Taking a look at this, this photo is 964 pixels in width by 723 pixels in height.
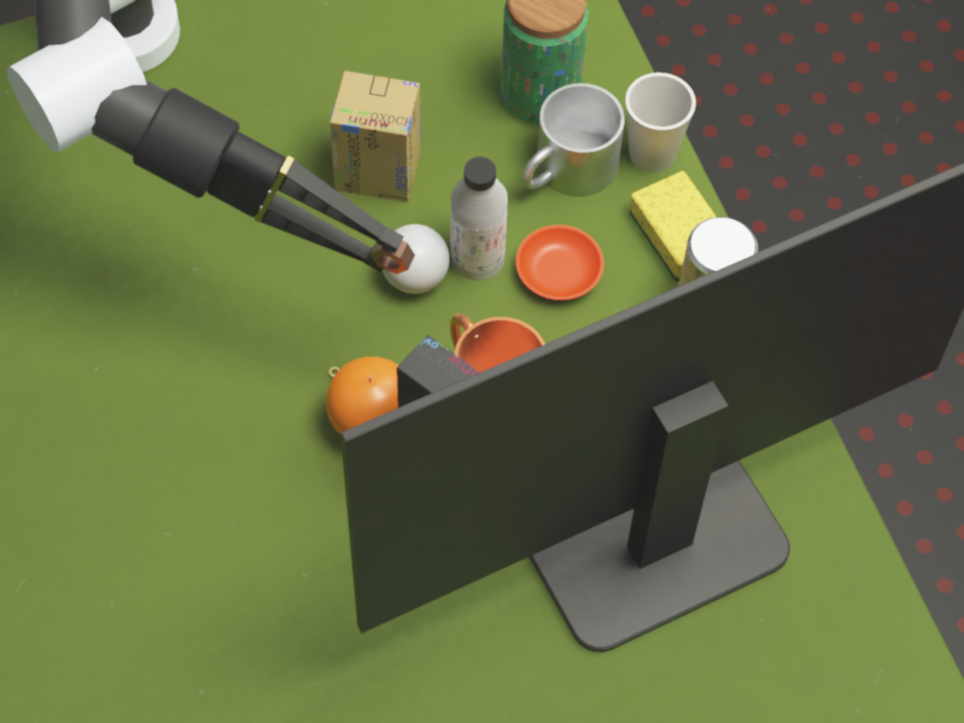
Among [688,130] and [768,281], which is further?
[688,130]

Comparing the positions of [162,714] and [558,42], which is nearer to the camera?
[162,714]

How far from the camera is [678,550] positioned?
1.910 m

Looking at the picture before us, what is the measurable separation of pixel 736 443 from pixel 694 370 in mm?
196

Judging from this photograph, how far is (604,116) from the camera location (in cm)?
211.0

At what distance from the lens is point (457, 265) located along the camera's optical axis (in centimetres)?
205.3

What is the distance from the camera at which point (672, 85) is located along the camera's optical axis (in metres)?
2.084

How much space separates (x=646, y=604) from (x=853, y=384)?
10.62 inches

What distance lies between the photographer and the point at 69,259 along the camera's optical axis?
2.064m

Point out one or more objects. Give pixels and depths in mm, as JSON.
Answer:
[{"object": "sponge", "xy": [669, 217], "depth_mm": 2060}, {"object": "ball", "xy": [425, 261], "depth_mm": 2001}]

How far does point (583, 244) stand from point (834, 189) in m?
0.981

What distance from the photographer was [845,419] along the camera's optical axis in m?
2.781

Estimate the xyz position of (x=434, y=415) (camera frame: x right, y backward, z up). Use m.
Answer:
(-0.034, -1.506, -0.039)

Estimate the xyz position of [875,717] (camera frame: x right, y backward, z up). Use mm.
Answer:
(346, -1849, -313)

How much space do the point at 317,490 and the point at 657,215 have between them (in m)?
0.433

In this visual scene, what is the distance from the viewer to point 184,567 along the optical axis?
1907mm

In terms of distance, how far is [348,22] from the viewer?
221.4 cm

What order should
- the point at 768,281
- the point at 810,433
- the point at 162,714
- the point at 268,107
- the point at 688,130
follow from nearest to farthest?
the point at 768,281 → the point at 162,714 → the point at 810,433 → the point at 268,107 → the point at 688,130
